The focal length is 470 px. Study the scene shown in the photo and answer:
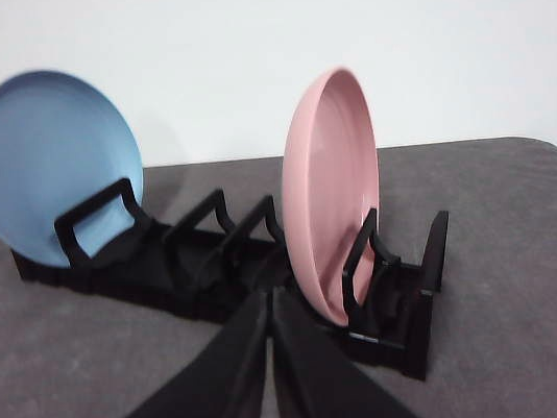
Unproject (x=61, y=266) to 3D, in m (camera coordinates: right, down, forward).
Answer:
(-0.210, 0.055, 0.454)

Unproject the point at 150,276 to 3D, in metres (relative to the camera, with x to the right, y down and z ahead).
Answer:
(-0.127, 0.067, 0.468)

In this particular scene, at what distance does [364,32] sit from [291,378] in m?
0.663

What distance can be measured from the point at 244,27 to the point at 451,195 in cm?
36.4

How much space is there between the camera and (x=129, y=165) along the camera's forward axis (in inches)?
21.52

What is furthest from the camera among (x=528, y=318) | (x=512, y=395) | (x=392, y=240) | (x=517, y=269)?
(x=392, y=240)

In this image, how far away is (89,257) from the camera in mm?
466

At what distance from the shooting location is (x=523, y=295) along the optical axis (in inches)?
16.77

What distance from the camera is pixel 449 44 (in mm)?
687

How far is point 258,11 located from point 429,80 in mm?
275

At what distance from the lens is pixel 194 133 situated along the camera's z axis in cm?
73.1

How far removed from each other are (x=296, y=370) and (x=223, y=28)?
0.648m

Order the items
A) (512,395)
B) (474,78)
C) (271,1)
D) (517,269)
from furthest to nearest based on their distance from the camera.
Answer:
(474,78) > (271,1) > (517,269) > (512,395)

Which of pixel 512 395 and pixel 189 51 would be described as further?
pixel 189 51

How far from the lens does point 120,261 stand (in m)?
0.486

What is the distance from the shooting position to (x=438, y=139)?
75.8cm

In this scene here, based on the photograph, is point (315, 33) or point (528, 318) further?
point (315, 33)

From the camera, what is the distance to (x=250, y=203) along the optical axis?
610 mm

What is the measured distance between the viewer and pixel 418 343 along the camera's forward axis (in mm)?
342

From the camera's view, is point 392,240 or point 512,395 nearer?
point 512,395

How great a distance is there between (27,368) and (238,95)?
46.5 centimetres

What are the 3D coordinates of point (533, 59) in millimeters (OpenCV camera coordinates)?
(377, -221, 703)

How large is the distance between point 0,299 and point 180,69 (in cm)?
39.1
